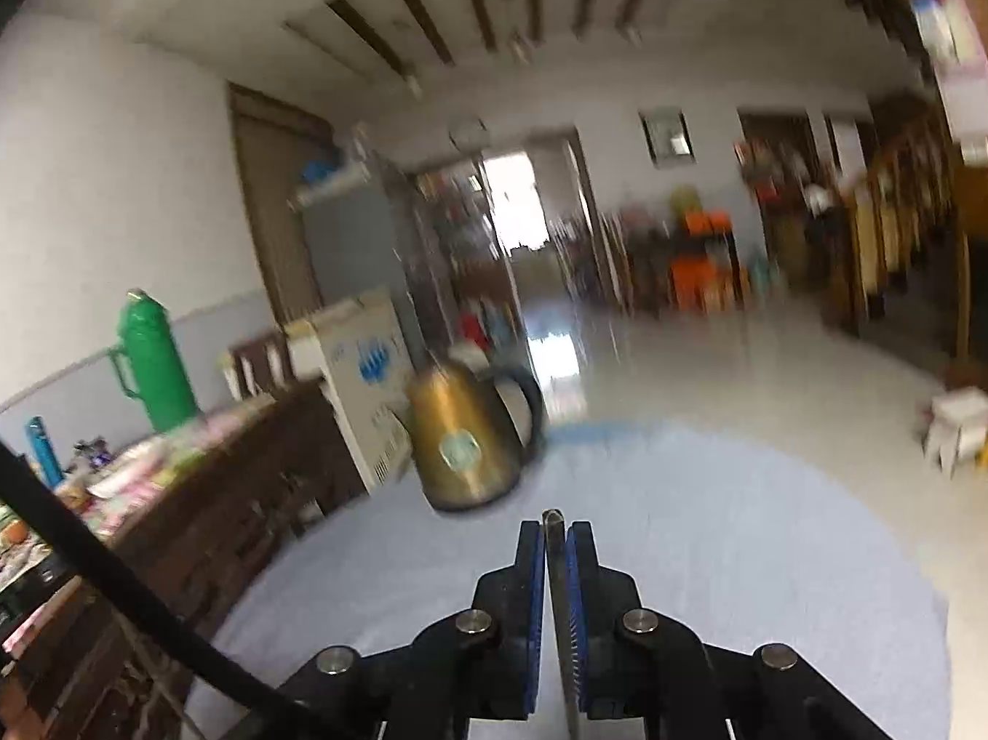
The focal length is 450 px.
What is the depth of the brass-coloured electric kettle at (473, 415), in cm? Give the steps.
Actual size ≈ 19.6 cm
Edges: (457, 362), (499, 497)
Size in the image = √((499 − 457)² + (497 − 362)²) = 141 px
Distance from the camera = focal length × actual size ÷ size in the image = 450 × 19.6 ÷ 141 = 62.6 cm
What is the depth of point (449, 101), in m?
3.590
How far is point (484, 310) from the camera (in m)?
4.149
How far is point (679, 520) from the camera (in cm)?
51.1
